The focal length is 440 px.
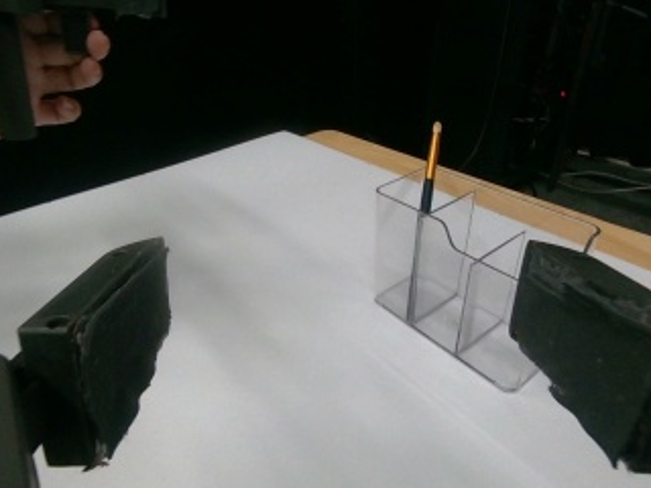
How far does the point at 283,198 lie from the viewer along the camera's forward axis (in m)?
0.534

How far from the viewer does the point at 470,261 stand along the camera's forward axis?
10.63 inches

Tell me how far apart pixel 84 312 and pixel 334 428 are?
0.237m

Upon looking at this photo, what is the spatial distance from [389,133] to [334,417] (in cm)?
162.0

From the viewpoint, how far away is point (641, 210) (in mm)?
1714

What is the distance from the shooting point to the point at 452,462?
0.253 metres

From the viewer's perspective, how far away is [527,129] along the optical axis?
1759 millimetres

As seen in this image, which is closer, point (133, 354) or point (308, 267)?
point (133, 354)

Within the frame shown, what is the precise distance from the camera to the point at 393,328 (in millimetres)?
345

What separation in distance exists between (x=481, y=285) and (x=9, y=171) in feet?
4.518

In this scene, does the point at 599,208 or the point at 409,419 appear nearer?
the point at 409,419

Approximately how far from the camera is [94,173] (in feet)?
4.327

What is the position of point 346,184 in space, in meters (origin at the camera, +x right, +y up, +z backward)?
(0.026, 0.076, -0.560)

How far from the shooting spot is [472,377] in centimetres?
30.4

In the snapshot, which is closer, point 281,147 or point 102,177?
point 281,147

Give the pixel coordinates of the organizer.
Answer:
(464, 277)

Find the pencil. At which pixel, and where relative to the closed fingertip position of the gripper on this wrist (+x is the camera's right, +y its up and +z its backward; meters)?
(430, 167), offset (0.076, 0.063, -0.221)

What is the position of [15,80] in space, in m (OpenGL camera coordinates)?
(-0.201, 0.106, -0.271)

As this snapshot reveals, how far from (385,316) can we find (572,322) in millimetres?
281
